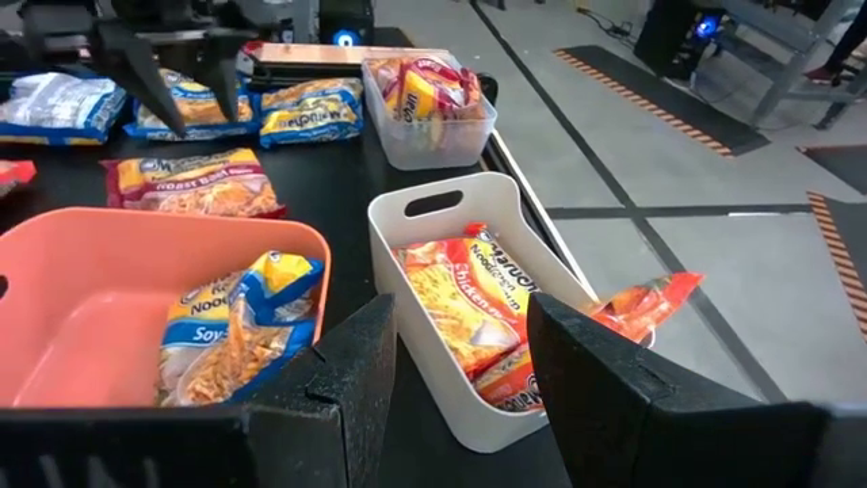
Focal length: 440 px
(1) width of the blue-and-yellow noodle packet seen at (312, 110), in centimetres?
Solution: 11.6 centimetres
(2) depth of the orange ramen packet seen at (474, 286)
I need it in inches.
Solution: 13.7 inches
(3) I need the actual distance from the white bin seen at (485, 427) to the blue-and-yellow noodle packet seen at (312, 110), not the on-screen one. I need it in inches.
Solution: 16.2 inches
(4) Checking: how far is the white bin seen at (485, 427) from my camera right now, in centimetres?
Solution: 25.4 centimetres
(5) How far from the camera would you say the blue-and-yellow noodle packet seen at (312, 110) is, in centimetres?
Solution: 52.0 centimetres
